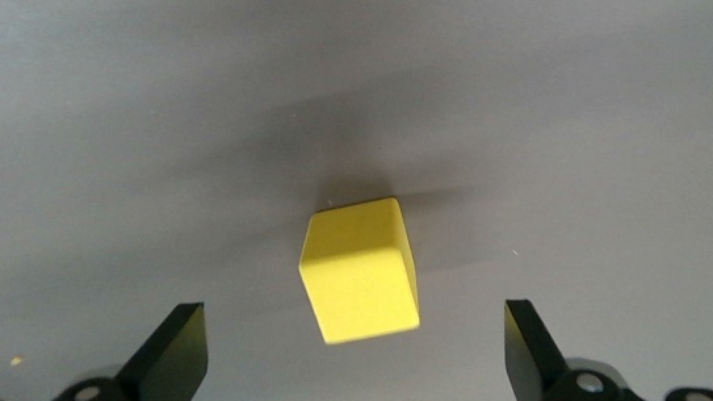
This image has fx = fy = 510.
Projected onto the approach axis, the distance from the fingertips to the block comes to 79 mm.
